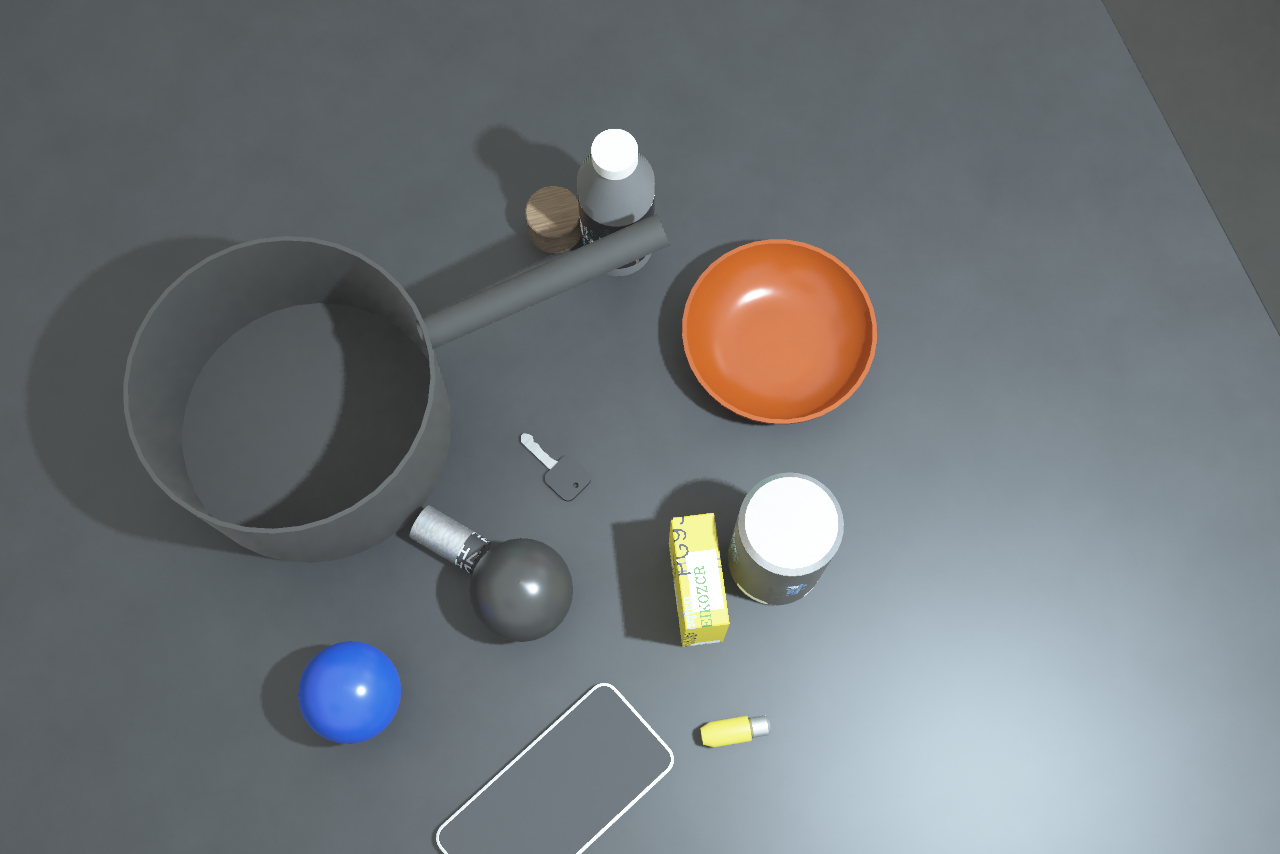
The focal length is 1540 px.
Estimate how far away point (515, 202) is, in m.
1.147
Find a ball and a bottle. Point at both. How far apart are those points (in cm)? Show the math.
Ball: pixel (349, 692), depth ≈ 98.4 cm
Bottle: pixel (614, 190), depth ≈ 100.9 cm
Offset across the image ≈ 36.6 cm
Depth offset = 100.9 − 98.4 = 2.5 cm
Total distance = √(offset across the image² + depth offset²) = √(36.6² + 2.5²) = 36.7 cm
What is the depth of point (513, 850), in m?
1.014
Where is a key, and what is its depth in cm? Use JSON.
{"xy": [560, 471], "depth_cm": 108.8}
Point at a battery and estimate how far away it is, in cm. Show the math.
Pixel: (449, 538)
Edges: (416, 519), (480, 557)
Size in pixels = √((480 − 416)² + (557 − 519)²) = 74 px
Actual size ≈ 5.2 cm
Depth = focal length × actual size ÷ size in pixels = 1540 × 5.2 ÷ 74 = 108.2 cm
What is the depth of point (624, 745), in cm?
103.2
